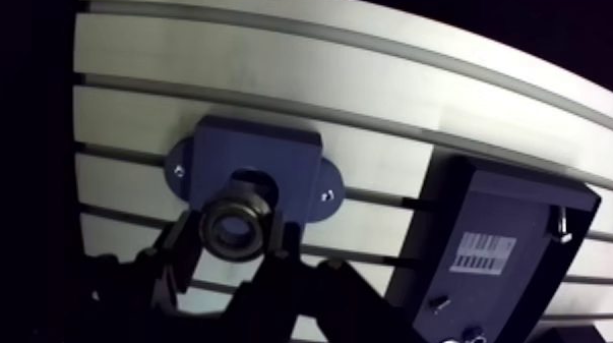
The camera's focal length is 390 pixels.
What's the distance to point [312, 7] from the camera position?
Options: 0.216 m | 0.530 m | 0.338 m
0.216 m

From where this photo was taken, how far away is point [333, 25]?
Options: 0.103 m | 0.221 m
0.221 m

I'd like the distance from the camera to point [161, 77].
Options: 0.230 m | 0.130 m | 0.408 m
0.230 m

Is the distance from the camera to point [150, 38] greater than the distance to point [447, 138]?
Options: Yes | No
No

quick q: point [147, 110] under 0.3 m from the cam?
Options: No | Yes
Yes

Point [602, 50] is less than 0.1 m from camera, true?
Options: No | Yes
No

